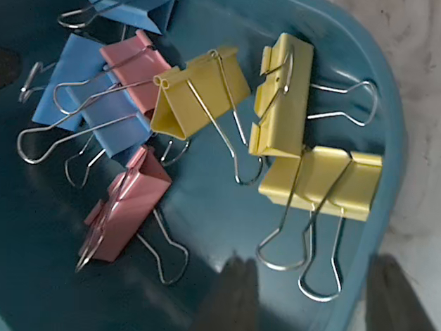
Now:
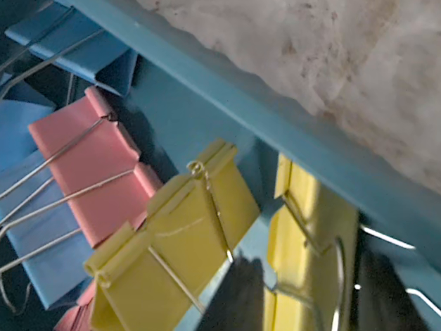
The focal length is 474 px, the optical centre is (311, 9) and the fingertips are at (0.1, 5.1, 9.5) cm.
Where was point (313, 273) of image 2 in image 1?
[282, 99]
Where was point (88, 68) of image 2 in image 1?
[142, 9]
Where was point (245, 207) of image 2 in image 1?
[241, 86]
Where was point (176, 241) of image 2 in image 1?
[203, 84]
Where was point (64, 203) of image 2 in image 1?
[124, 90]
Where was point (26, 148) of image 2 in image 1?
[94, 69]
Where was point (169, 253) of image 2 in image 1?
[200, 90]
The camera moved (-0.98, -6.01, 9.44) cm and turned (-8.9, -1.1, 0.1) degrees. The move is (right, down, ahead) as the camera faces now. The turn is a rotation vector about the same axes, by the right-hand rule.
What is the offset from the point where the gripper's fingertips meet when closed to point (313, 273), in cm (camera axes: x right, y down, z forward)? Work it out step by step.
Match in image 1: (282, 99)
Lens distortion: small
Without the rotation = (282, 99) rotated by (8.9, 1.1, -0.1) degrees = (292, 24)
Parallax in y = 24 − 273 = -249 px
Pixels from centre = 24 − 9 = 15 px
Depth = (focal length × move down − pixels from centre × move ahead) / parallax = (474 × (-6.01) − 15 × 9.44) / (-249) = (-2848.74 − 141.6) / (-249) = -2990.34 / (-249) = 12.0 cm
Right of the camera ≈ 0.0 cm
Down from the camera ≈ 6.2 cm
Offset = (right, down, depth) − fingertips = (0.0, 6.2, 12.0) − (0.1, 5.1, 9.5) = (-0.1, 1.1, 2.5) cm
Would closing now pinch that exact spot? no
